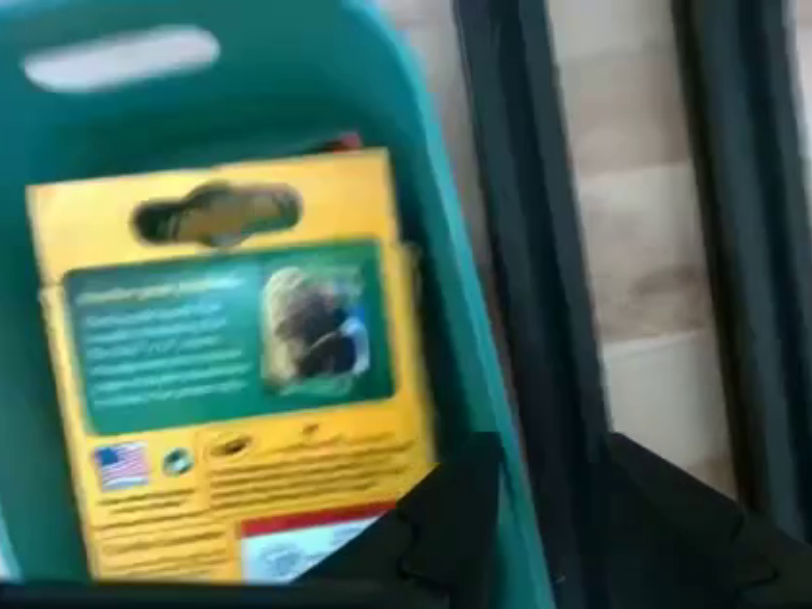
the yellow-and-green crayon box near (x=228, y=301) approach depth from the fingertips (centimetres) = 1.5
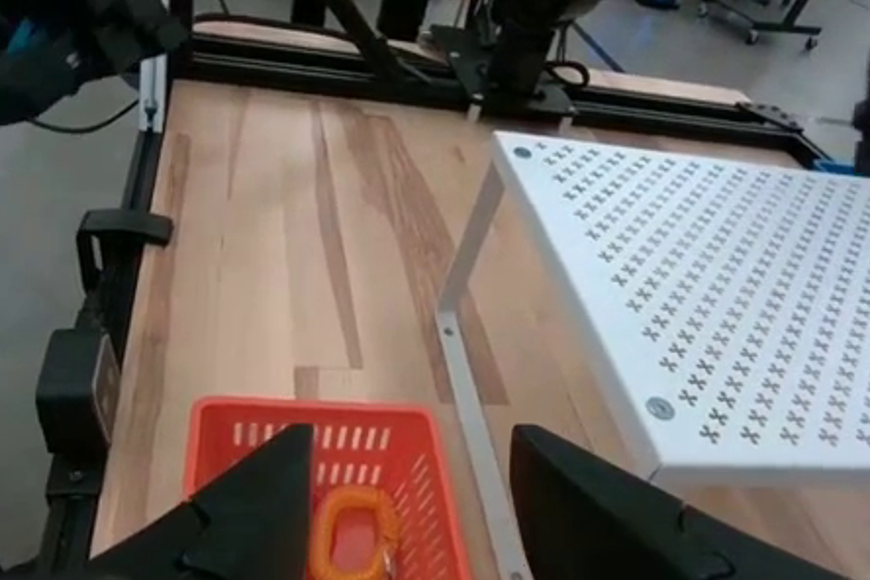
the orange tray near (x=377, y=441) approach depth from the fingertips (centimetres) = 17.5
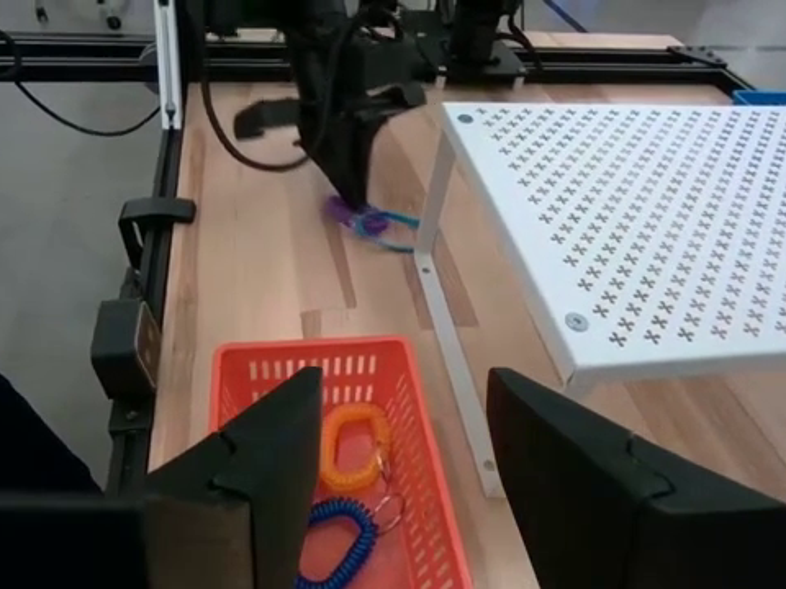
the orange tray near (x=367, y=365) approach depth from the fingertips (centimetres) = 18.9
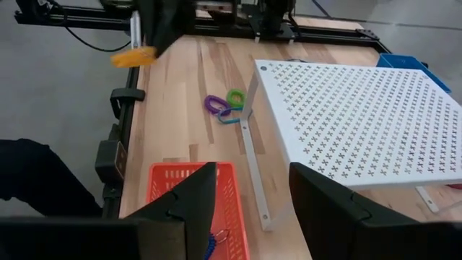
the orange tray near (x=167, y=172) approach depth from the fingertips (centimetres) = 18.3
